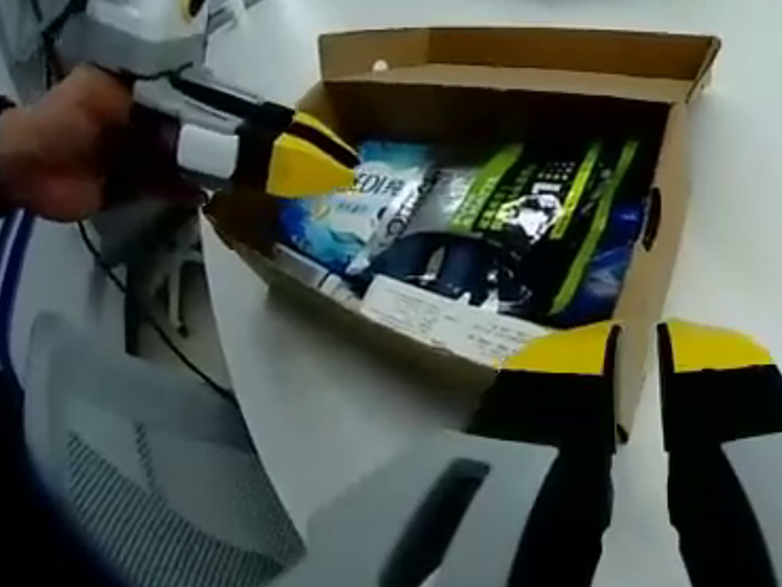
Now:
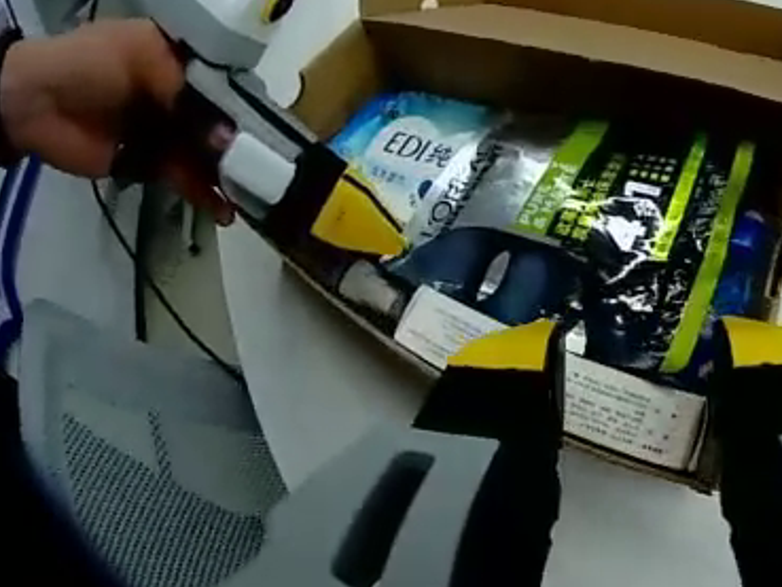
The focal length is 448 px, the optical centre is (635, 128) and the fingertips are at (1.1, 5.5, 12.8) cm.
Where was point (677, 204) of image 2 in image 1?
[573, 195]
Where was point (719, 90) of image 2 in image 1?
[602, 99]
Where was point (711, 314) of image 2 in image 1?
[593, 274]
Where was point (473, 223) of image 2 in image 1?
[418, 230]
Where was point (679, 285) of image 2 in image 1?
[572, 254]
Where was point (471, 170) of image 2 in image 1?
[418, 193]
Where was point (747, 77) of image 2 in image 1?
[632, 88]
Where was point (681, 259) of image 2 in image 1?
[574, 235]
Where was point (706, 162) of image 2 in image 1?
[598, 161]
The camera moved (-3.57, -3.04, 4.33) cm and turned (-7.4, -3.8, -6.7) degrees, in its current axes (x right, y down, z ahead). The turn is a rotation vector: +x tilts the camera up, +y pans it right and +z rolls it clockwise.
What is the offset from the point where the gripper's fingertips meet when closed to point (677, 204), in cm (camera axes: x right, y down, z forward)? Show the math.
Match in image 1: (573, 195)
Lens distortion: small
Without the rotation = (573, 195) rotated by (7.4, 3.8, 6.7) degrees = (600, 131)
Shift in x = 600 - 677 = -77 px
Pixels from centre = 600 - 635 = -35 px
Depth = (focal length * move right - pixels from centre * move ahead) / shift = (448 * (-3.57) - (-35) * 4.33) / (-77) = (-1599.36 - (-151.55)) / (-77) = -1447.81 / (-77) = 18.8 cm
Right of the camera = (x - centre x) * depth / focal length = (677 - 635) * 18.8 / 448 = 1.8 cm
Down from the camera = (y - centre y) * depth / focal length = (204 - 128) * 18.8 / 448 = 3.2 cm
Offset = (right, down, depth) - fingertips = (1.8, 3.2, 18.8) - (1.1, 5.5, 12.8) = (0.7, -2.3, 6.0) cm
Is that point where the fingertips would close? no
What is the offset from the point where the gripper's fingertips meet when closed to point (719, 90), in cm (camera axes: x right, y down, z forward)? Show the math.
Match in image 1: (602, 99)
Lens distortion: small
Without the rotation = (602, 99) rotated by (7.4, 3.8, 6.7) degrees = (639, 38)
Shift in x = 639 - 719 = -80 px
Pixels from centre = 639 - 635 = 4 px
Depth = (focal length * move right - pixels from centre * move ahead) / shift = (448 * (-3.57) - 4 * 4.33) / (-80) = (-1599.36 - 17.32) / (-80) = -1616.68 / (-80) = 20.2 cm
Right of the camera = (x - centre x) * depth / focal length = (719 - 635) * 20.2 / 448 = 3.8 cm
Down from the camera = (y - centre y) * depth / focal length = (90 - 128) * 20.2 / 448 = -1.7 cm
Offset = (right, down, depth) - fingertips = (3.8, -1.7, 20.2) - (1.1, 5.5, 12.8) = (2.7, -7.2, 7.4) cm
Is that point where the fingertips would close? no
